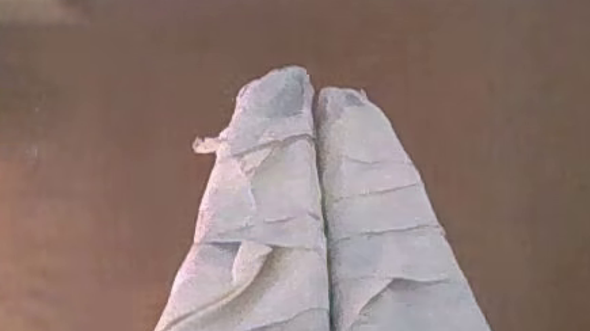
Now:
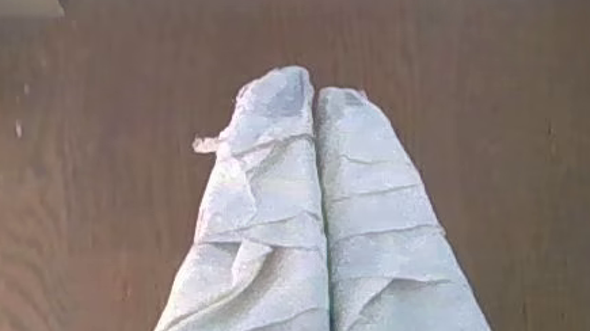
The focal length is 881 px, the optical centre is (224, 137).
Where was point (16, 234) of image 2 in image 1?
[37, 262]
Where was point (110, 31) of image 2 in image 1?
[130, 37]
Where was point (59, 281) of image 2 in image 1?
[83, 313]
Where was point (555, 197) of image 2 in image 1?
out of view
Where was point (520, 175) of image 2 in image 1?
[583, 197]
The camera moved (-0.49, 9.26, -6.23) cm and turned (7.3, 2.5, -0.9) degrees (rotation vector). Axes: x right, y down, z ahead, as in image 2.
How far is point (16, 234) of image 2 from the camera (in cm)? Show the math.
Same point in image 1: (37, 262)
Lens distortion: small
Without the rotation = (37, 262) rotated by (-7.3, -2.5, 0.9) degrees = (-12, 378)
Shift in y = 378 − 234 = 144 px
Pixels from centre = 378 − 137 = 241 px
Depth = (focal length × move down − pixels from centre × move ahead) ÷ shift = (881 × 9.26 − 241 × (-6.23)) ÷ 144 = (8158.06 − (-1501.43)) ÷ 144 = 9659.49 ÷ 144 = 67.1 cm
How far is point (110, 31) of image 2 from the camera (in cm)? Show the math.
Same point in image 1: (130, 37)
Lens distortion: small
Without the rotation = (130, 37) rotated by (-7.3, -2.5, 0.9) degrees = (92, 148)
Shift in y = 148 − 31 = 117 px
Pixels from centre = 148 − 137 = 11 px
Depth = (focal length × move down − pixels from centre × move ahead) ÷ shift = (881 × 9.26 − 11 × (-6.23)) ÷ 117 = (8158.06 − (-68.53)) ÷ 117 = 8226.59 ÷ 117 = 70.3 cm
